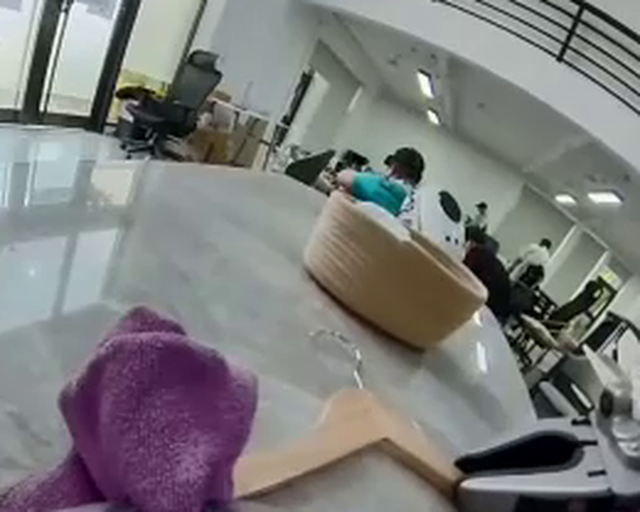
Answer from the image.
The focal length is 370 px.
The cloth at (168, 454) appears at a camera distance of 0.3 ft.
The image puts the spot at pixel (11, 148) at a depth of 7.0 ft.
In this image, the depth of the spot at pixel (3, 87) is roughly 7.5 ft.
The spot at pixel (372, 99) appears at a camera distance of 22.5 ft.
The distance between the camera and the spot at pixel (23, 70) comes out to 7.8 ft.
